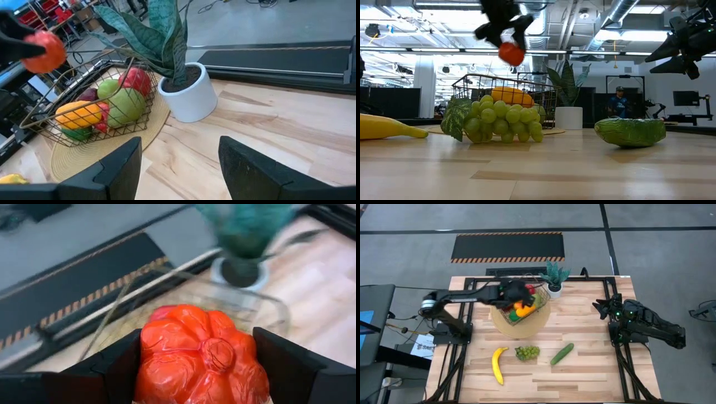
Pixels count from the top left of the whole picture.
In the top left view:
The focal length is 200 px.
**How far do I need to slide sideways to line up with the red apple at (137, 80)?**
left: 72 millimetres

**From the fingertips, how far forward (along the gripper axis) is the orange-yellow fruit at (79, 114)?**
~296 millimetres

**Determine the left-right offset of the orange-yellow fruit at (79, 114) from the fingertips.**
left: 189 millimetres

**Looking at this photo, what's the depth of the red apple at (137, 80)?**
~474 millimetres

